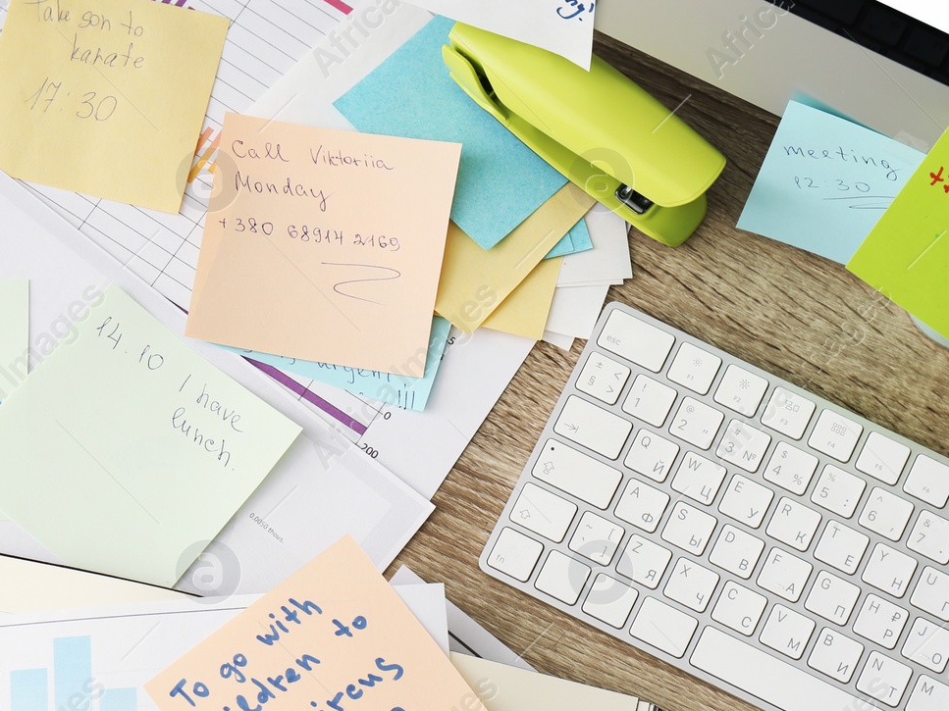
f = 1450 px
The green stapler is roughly 0.04 m across.
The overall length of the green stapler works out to 0.10 m.
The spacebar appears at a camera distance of 0.48 m.
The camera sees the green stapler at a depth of 0.47 m.
